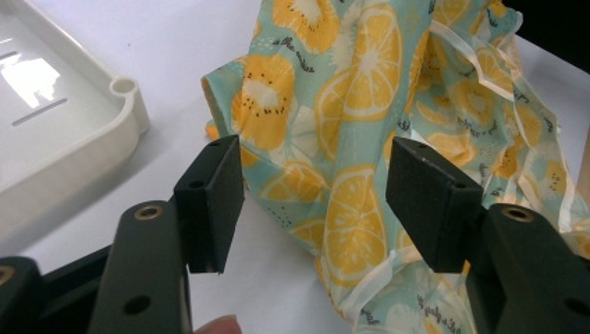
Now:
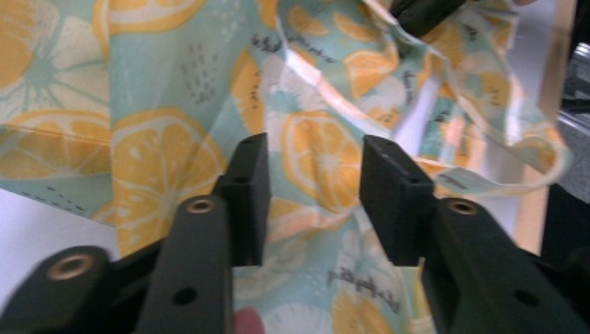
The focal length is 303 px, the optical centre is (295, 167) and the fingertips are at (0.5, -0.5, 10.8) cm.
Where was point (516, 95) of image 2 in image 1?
[571, 191]
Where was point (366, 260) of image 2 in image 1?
[434, 293]
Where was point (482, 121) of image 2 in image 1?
[536, 201]
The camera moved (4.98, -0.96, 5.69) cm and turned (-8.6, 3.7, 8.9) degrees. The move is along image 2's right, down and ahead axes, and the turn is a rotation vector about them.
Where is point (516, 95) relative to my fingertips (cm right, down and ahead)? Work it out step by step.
Match in image 1: (571, 191)
Lens distortion: small, but the shift is too small to rely on once the turn is undone
Estimated depth ~ 17.7 cm
Right of the camera ~ 13.1 cm
Down from the camera ~ -4.3 cm
Offset = (right, down, depth) - fingertips = (13.1, -4.3, 17.7) - (0.5, -0.5, 10.8) = (12.6, -3.8, 6.9) cm
Would the fingertips close on that exact spot? no
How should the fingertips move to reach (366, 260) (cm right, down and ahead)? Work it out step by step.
Match in image 1: (434, 293)
Lens distortion: small
Corrected for the turn = (434, 293) rotated by (8.6, -3.7, -8.9) degrees = (419, 220)
Shift in x = 419 - 366 = 53 px
Pixels from centre = 419 - 295 = 124 px
Depth = (focal length * move right - pixels from centre * move ahead) / shift = (303 * 4.98 - 124 * 5.69) / 53 = (1508.94 - 705.56) / 53 = 803.38 / 53 = 15.2 cm
Right of the camera = (x - centre x) * depth / focal length = (366 - 295) * 15.2 / 303 = 3.6 cm
Down from the camera = (y - centre y) * depth / focal length = (260 - 167) * 15.2 / 303 = 4.7 cm
Offset = (right, down, depth) - fingertips = (3.6, 4.7, 15.2) - (0.5, -0.5, 10.8) = (3.1, 5.2, 4.4) cm
Would the fingertips close on that exact spot? no
